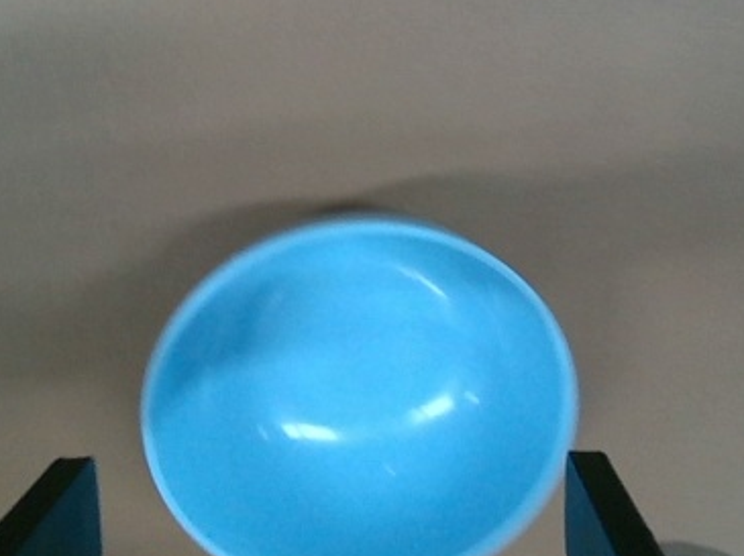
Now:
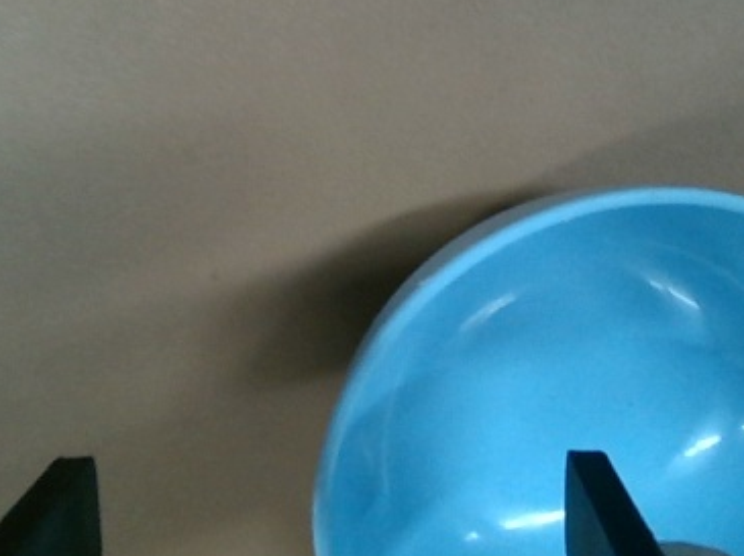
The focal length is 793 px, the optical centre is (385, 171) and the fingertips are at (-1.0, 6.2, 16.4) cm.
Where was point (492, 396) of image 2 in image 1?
[296, 335]
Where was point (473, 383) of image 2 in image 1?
[281, 322]
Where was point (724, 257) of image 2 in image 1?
[476, 283]
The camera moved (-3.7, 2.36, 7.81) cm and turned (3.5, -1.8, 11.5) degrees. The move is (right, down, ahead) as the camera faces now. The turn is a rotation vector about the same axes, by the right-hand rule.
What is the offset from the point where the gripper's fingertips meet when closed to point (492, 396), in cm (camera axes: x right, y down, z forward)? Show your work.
Same point in image 1: (296, 335)
Lens distortion: small
Without the rotation = (296, 335) rotated by (-3.5, 1.8, -11.5) degrees = (360, 398)
Shift in x = 360 - 492 = -132 px
Pixels from centre = 360 - 385 = -25 px
Depth = (focal length · move right - pixels from centre · move ahead) / shift = (793 · (-3.7) - (-25) · 7.81) / (-132) = (-2934.1 - (-195.25)) / (-132) = -2738.85 / (-132) = 20.7 cm
Right of the camera = (x - centre x) · depth / focal length = (492 - 385) · 20.7 / 793 = 2.8 cm
Down from the camera = (y - centre y) · depth / focal length = (396 - 171) · 20.7 / 793 = 5.9 cm
From the fingertips = (right, down, depth) - fingertips = (2.8, 5.9, 20.7) - (-1.0, 6.2, 16.4) = (3.8, -0.3, 4.3) cm
Between the fingers? no
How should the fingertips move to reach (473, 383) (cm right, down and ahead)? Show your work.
Same point in image 1: (281, 322)
Lens distortion: small
Without the rotation = (281, 322) rotated by (-3.5, 1.8, -11.5) degrees = (342, 388)
Shift in x = 342 - 473 = -131 px
Pixels from centre = 342 - 385 = -43 px
Depth = (focal length · move right - pixels from centre · move ahead) / shift = (793 · (-3.7) - (-43) · 7.81) / (-131) = (-2934.1 - (-335.83)) / (-131) = -2598.27 / (-131) = 19.8 cm
Right of the camera = (x - centre x) · depth / focal length = (473 - 385) · 19.8 / 793 = 2.2 cm
Down from the camera = (y - centre y) · depth / focal length = (383 - 171) · 19.8 / 793 = 5.3 cm
From the fingertips = (right, down, depth) - fingertips = (2.2, 5.3, 19.8) - (-1.0, 6.2, 16.4) = (3.2, -0.9, 3.4) cm
Between the fingers? no
